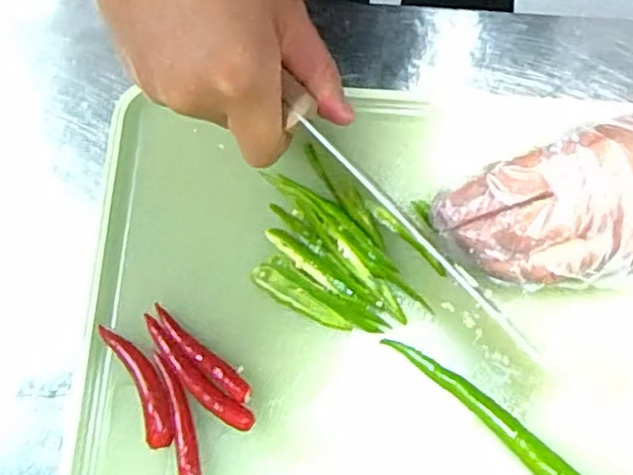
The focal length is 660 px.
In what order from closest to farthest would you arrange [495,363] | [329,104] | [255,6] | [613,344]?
[255,6] → [329,104] → [495,363] → [613,344]

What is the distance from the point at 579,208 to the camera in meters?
0.280

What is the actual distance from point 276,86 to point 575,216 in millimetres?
139

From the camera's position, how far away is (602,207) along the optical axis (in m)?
0.278

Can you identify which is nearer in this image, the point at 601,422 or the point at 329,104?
the point at 329,104

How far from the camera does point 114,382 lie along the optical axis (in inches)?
13.37

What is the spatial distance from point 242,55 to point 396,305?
151 mm

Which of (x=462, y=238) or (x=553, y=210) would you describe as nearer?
(x=553, y=210)

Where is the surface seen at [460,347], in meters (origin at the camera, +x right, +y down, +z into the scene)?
(0.074, 0.057, 0.338)

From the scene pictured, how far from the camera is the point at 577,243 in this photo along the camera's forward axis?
0.287 m

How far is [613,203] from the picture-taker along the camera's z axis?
10.88 inches

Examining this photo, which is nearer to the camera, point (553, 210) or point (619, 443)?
point (553, 210)

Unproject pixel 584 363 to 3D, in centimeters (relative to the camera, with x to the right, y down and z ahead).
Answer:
(15.0, 7.0, 36.8)

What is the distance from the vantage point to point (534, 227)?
11.12 inches

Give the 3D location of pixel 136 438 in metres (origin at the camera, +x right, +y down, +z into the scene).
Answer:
(-0.092, 0.102, 0.335)

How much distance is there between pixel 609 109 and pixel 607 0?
119.4 cm

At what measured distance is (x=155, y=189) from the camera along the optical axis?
1.196ft

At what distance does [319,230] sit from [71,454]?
0.170 m

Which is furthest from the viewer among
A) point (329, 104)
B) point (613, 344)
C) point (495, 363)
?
point (613, 344)

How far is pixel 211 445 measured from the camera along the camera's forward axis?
0.330 metres

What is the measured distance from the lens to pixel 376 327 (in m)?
0.337

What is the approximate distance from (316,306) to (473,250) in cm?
8.5

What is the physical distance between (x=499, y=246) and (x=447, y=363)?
0.073 metres
